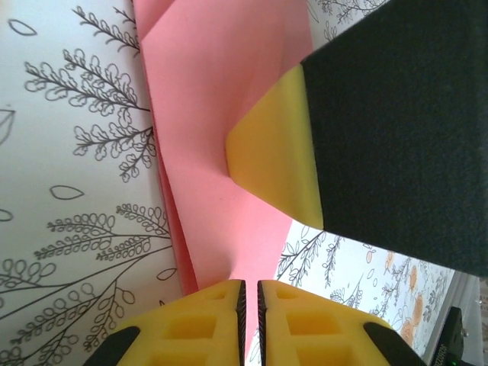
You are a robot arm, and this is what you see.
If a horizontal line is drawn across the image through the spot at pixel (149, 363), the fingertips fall above it.
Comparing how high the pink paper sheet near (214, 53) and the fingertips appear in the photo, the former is higher.
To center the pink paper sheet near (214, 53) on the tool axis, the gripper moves 0.013 m to the left and 0.068 m up.
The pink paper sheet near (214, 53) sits 0.101 m from the camera.
